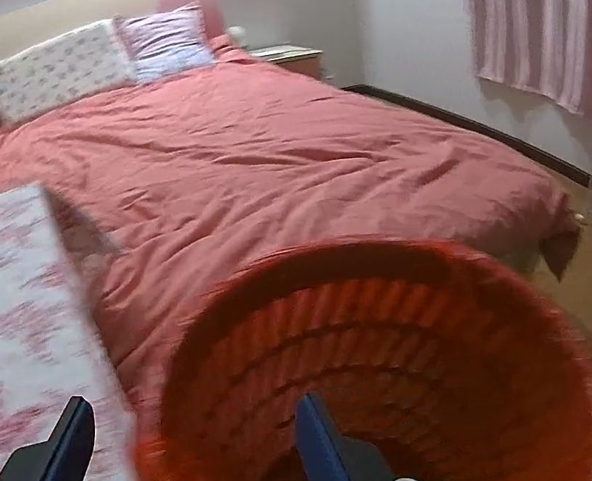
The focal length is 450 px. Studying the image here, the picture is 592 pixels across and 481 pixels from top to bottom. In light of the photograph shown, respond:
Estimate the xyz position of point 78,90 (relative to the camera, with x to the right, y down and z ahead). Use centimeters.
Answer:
(-93.7, -70.6, 177.3)

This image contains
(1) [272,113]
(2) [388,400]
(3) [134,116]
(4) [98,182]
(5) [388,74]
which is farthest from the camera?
(5) [388,74]

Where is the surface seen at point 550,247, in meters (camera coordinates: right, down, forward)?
(0.703, -0.003, 1.084)

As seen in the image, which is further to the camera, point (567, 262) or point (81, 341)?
point (567, 262)

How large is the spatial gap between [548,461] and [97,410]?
0.272m

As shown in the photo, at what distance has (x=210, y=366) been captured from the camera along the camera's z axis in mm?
285

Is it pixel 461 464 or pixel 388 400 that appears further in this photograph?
pixel 388 400

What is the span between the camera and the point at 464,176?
0.960 metres

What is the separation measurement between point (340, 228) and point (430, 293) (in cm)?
46.1

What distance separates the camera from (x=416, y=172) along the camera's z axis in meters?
0.965

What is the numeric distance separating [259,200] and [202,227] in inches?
5.48

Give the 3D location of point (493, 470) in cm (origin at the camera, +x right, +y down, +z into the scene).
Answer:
(16.9, 17.3, 30.1)

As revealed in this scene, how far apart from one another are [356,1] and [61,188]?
2.562 meters

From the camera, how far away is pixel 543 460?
0.231 m

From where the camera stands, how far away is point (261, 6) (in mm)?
2443

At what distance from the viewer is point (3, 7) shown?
1631mm

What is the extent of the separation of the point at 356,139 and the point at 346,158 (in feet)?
0.341

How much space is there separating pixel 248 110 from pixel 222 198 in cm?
62.3

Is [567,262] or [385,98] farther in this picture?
[385,98]

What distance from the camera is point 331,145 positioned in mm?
1133

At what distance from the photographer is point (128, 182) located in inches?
41.07

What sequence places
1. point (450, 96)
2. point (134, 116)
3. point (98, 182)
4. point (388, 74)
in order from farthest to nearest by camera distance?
1. point (388, 74)
2. point (450, 96)
3. point (134, 116)
4. point (98, 182)

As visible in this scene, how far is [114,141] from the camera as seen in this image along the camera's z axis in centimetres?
133.0
